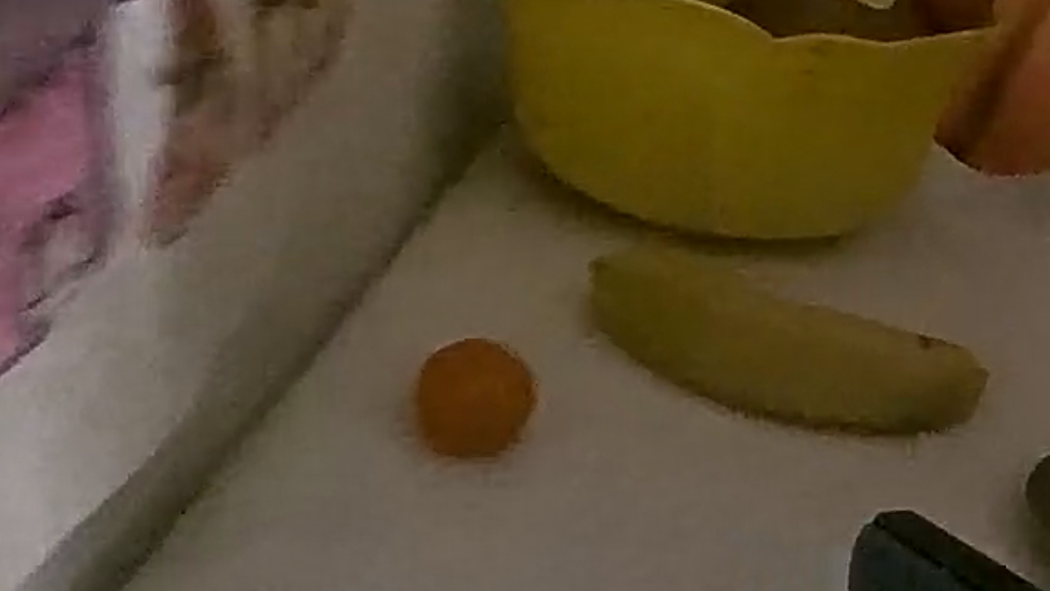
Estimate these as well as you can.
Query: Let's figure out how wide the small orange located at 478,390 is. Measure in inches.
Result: 1.3 inches
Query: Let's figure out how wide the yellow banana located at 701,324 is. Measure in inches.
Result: 1.4 inches
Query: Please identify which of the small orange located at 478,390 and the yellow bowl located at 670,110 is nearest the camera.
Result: The small orange
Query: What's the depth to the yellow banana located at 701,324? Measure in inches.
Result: 15.8 inches
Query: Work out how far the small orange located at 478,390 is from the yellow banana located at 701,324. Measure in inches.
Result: 3.3 inches
